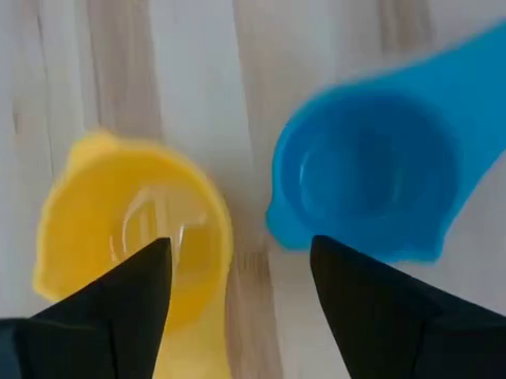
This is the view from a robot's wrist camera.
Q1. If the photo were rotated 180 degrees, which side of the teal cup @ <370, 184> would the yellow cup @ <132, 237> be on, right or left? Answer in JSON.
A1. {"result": "right"}

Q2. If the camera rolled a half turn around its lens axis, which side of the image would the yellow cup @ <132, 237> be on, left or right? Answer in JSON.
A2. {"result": "right"}

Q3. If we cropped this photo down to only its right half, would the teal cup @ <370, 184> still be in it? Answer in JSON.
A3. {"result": "yes"}

